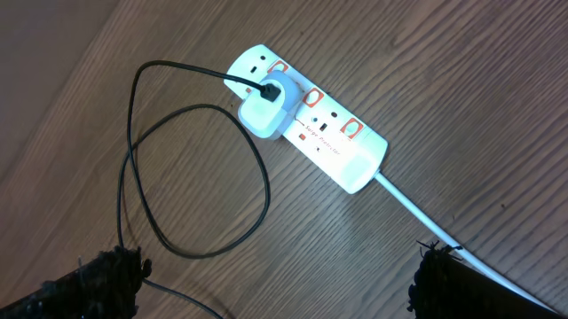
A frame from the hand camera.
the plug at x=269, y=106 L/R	left
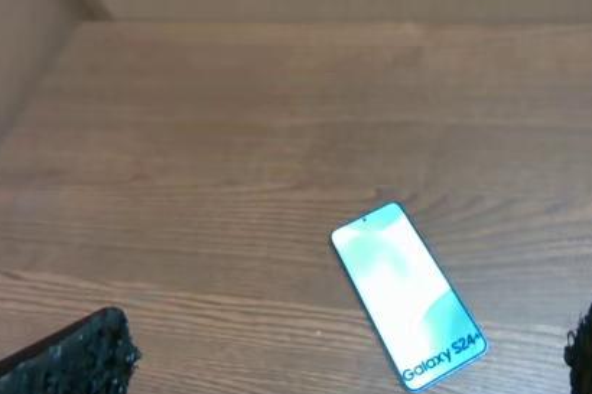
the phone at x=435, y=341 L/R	right
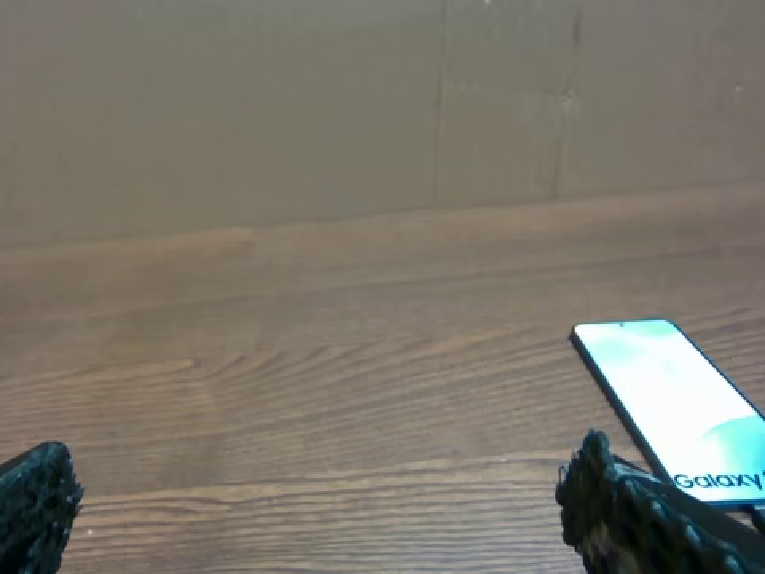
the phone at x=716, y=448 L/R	right
